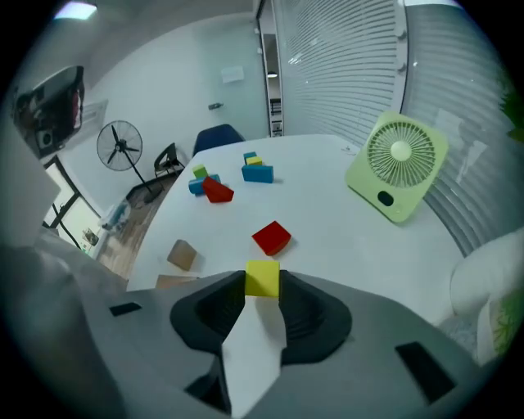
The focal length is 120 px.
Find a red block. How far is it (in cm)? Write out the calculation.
Position in the image: (272, 238)
Edges: (260, 248), (284, 228)
Size in the image = sqrt((284 - 260)^2 + (248 - 228)^2) = 31 px
Physical size ≈ 3.6 cm
Distance from the camera = focal length * physical size / size in the image = 120 * 3.6 / 31 = 13.9 cm
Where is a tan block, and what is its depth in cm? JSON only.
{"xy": [182, 255], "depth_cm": 12.9}
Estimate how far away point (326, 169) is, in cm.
25.7
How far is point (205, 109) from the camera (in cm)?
152.4
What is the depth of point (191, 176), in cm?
31.4
